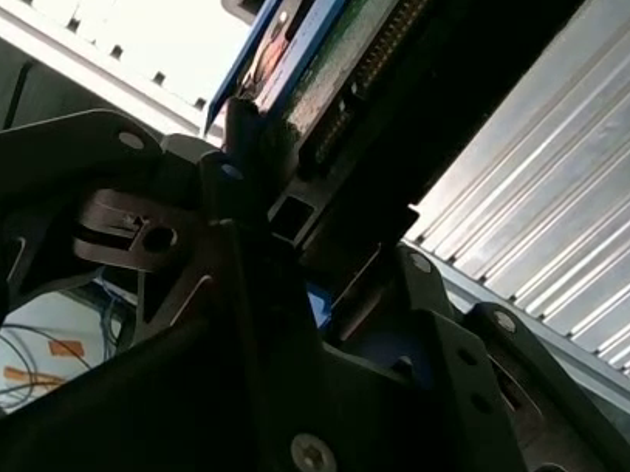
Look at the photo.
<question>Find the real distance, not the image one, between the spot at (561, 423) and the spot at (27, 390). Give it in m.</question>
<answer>Approximately 1.823 meters.</answer>
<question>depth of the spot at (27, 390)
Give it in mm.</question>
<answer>Roughly 1666 millimeters.</answer>
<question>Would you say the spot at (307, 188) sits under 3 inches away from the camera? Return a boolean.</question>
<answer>False</answer>
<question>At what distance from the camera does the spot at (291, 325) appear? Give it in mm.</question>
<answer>Looks like 87 millimeters.</answer>
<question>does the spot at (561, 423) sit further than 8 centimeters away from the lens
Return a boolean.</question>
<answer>True</answer>
